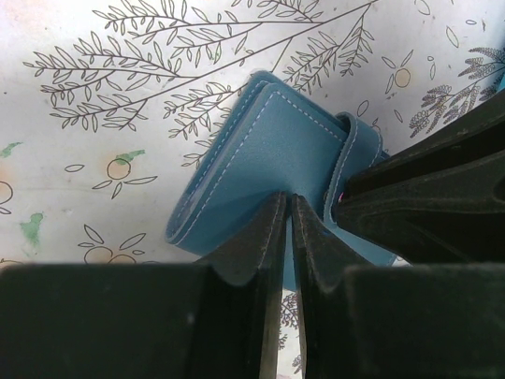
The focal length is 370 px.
Q: how far are the fingertips from the card holder at (270,150)? I need it in meters. Use a full sentence. The card holder at (270,150) lies roughly 0.023m from the fingertips.
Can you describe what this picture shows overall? A blue stitched item that looks like a small wallet or card holder lies on a pale surface printed with leafy branches and small round shapes. Black gripper parts fill the bottom edge, and more dark, finger-like shapes come in from the right.
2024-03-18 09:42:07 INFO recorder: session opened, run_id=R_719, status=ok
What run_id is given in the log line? R_719
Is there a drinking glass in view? No, there is no drinking glass in view.
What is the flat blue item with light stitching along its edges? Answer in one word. Wallet
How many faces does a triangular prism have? A triangular prism has five faces.
